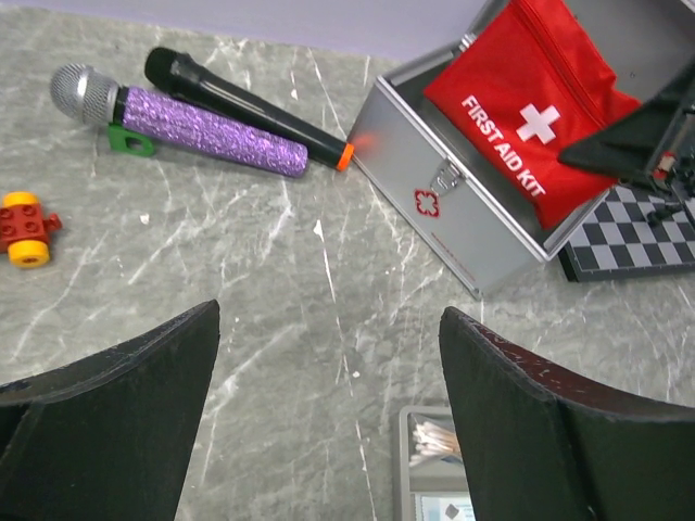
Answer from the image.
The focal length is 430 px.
- Determine whether the spot at 406,182 is located at a distance greater than 30 centimetres from the camera. True or false?
- True.
- What's the z-distance of the spot at 273,210 from the camera?
- 46.7 centimetres.
- Based on this photo, what's the distance between the spot at 273,210 and the spot at 425,42?
- 37.3 centimetres.
- I'd like the distance from the camera to the spot at 647,292.
- 61.4 centimetres.
